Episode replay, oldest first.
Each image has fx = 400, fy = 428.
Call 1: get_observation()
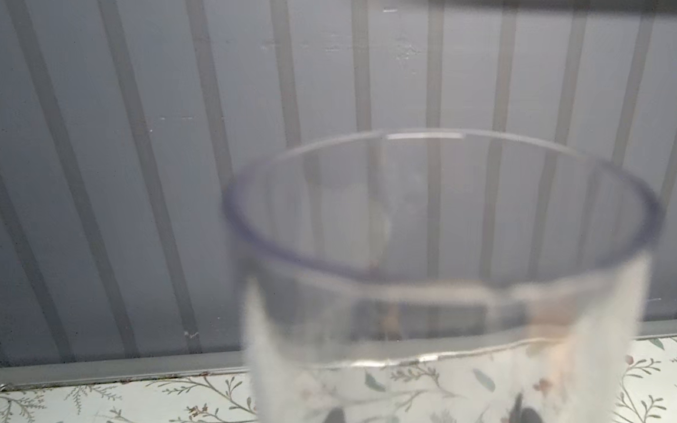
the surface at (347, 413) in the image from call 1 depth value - 5.2 inches
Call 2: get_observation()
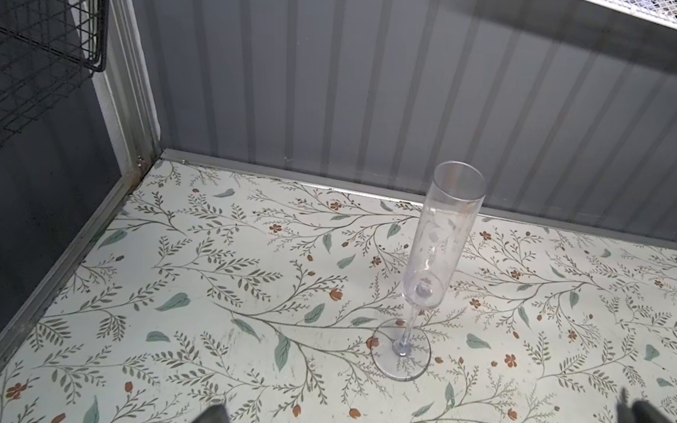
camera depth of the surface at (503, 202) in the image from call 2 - 26.1 inches
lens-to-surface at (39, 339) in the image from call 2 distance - 18.0 inches
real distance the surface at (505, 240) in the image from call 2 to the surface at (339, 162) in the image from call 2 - 11.6 inches
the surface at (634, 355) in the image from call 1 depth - 12.4 inches
